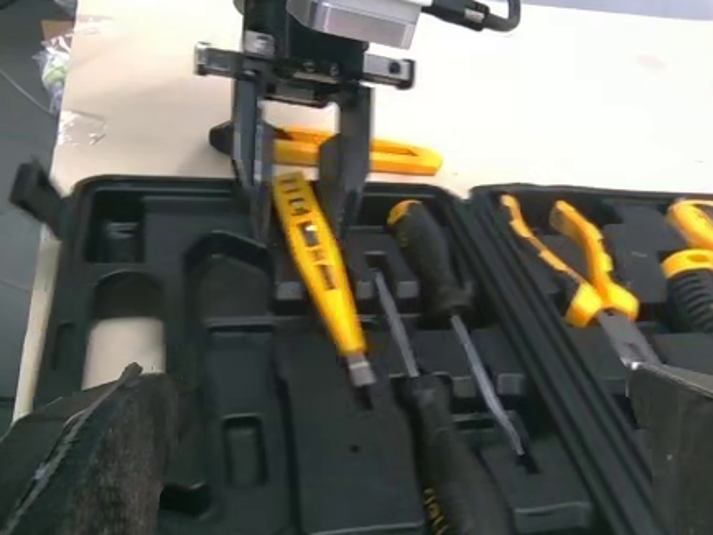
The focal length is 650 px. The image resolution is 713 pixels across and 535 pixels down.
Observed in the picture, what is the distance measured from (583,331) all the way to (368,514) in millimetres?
131

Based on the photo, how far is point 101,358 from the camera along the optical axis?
24.5 cm

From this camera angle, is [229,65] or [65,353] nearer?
[65,353]

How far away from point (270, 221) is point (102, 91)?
0.207 metres

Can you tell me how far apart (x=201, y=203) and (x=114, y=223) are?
0.041m

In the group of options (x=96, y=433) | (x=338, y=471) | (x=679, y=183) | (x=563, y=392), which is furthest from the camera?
(x=679, y=183)

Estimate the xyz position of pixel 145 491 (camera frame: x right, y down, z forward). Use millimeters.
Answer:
(-27, 29, 82)

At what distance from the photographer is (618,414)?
0.765 ft

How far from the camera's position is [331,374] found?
9.55 inches

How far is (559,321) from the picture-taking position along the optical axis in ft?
0.890

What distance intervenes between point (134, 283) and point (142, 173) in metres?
0.119

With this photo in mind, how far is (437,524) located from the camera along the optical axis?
198 mm

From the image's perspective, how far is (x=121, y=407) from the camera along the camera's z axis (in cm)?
7.6

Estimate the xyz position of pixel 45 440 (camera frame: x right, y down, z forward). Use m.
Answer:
(-0.033, 0.018, 0.068)

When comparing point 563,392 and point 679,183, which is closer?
point 563,392

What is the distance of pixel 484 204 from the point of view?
0.338 metres

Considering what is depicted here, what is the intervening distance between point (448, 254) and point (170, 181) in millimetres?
135

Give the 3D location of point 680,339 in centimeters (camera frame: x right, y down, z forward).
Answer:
(14.1, 3.1, 27.7)

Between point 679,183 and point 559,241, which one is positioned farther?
point 679,183

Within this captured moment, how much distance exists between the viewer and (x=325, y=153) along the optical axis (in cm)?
31.6

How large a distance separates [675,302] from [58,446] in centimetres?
30.3

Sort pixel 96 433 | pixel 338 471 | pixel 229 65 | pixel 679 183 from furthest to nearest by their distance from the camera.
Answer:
1. pixel 679 183
2. pixel 229 65
3. pixel 338 471
4. pixel 96 433

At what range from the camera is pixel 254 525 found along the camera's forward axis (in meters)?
0.196
